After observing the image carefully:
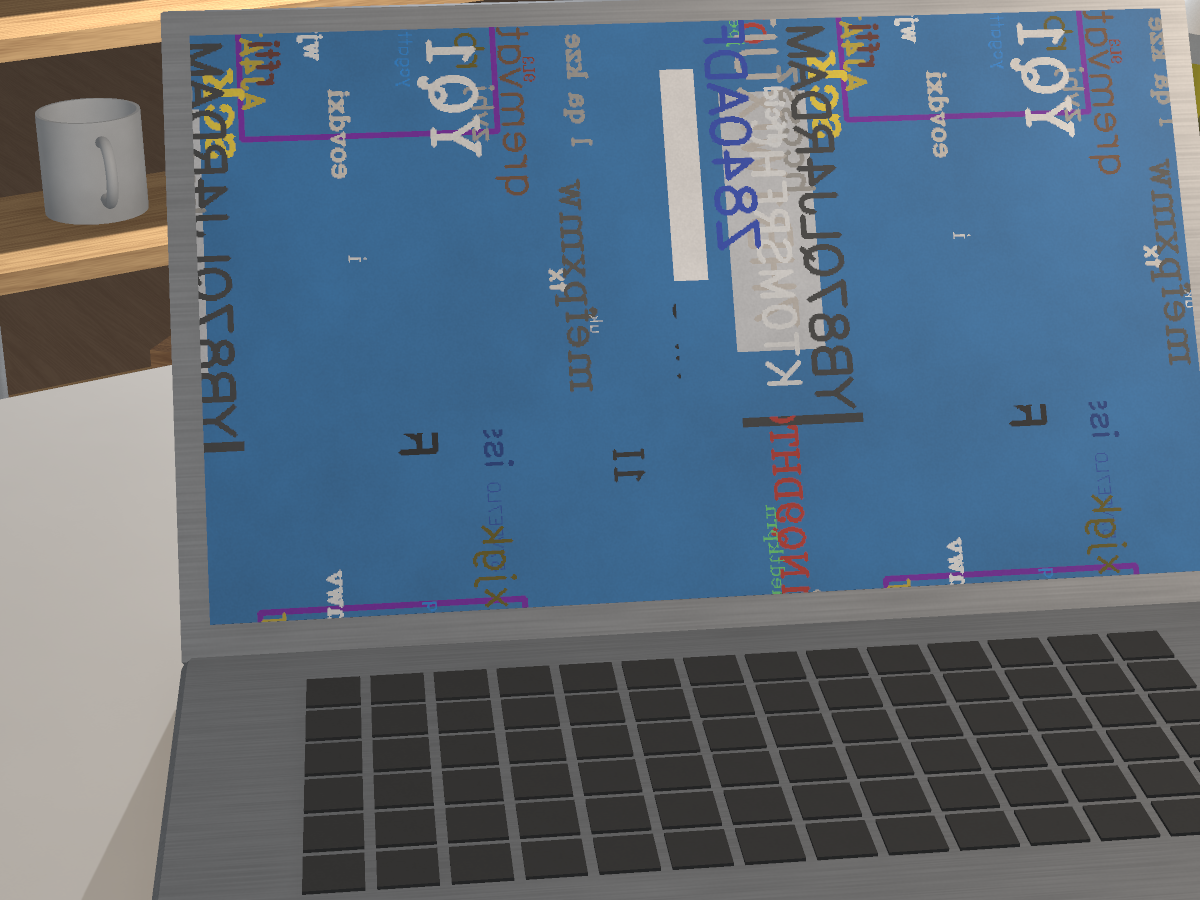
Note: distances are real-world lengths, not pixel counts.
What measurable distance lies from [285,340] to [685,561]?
144 millimetres

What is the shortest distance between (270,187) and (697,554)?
0.179 meters

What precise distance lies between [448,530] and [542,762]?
9.9 cm

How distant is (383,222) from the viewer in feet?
2.316

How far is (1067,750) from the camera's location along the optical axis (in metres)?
0.624

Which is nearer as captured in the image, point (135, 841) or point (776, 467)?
point (135, 841)

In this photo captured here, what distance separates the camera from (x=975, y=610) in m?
0.703

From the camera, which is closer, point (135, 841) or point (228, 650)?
point (135, 841)

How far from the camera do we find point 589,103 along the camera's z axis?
71.9 centimetres

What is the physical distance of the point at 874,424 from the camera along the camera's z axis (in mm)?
710

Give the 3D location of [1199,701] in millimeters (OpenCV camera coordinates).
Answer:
(176, 74, 649)

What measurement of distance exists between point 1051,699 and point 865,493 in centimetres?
9.4

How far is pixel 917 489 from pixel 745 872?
0.179 metres

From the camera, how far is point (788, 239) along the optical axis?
2.353ft

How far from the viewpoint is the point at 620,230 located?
713mm

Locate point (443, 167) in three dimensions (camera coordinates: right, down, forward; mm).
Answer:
(-50, -91, 711)

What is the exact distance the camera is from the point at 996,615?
2.302 ft

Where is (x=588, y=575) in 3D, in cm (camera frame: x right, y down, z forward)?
(-0.4, 3.9, 69.3)

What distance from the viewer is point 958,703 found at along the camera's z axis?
651mm

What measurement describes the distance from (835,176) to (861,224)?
0.059 feet
